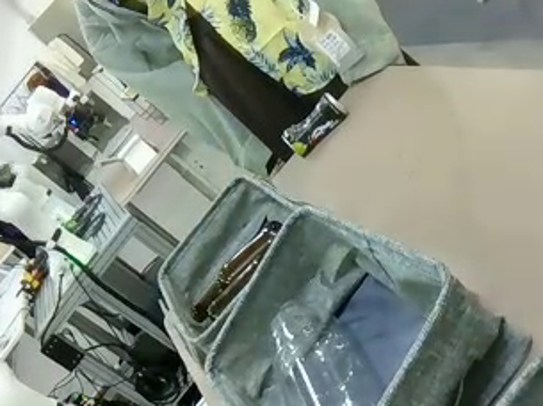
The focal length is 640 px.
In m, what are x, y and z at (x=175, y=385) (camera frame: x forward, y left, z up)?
(2.658, 0.419, -0.777)

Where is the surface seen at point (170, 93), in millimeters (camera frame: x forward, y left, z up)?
(1386, 223, 242)

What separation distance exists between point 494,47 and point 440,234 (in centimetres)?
220.5

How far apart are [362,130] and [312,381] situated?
46.7 centimetres

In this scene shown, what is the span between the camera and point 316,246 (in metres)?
0.726

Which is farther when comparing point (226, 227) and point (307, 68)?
point (307, 68)

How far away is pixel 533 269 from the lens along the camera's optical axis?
1.803ft

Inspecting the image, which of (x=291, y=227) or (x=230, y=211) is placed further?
(x=230, y=211)

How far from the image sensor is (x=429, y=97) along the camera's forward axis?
918 mm

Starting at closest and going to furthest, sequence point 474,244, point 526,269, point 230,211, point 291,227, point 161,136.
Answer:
1. point 526,269
2. point 474,244
3. point 291,227
4. point 230,211
5. point 161,136

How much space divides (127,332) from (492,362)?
224.0 cm

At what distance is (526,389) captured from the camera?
14.85 inches

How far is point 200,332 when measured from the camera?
2.958ft

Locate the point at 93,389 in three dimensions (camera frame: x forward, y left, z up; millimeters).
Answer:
(2459, 730, -741)

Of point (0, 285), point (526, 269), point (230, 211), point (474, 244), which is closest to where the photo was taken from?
point (526, 269)

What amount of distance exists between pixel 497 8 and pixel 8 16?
4330 millimetres

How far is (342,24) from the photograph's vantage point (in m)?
1.102

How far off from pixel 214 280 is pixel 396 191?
1.152 feet

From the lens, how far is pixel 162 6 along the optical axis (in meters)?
1.219

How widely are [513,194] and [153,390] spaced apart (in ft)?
7.344

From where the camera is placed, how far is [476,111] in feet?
2.623

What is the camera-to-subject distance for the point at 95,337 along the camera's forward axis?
2449mm

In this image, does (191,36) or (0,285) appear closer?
(191,36)
